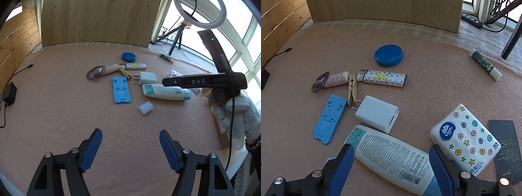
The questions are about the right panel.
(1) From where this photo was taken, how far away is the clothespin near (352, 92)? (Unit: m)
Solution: Approximately 0.213 m.
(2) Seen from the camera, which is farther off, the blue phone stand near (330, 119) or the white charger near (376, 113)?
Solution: The blue phone stand, I'd say.
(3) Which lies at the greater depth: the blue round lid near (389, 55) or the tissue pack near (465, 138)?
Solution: My answer is the blue round lid.
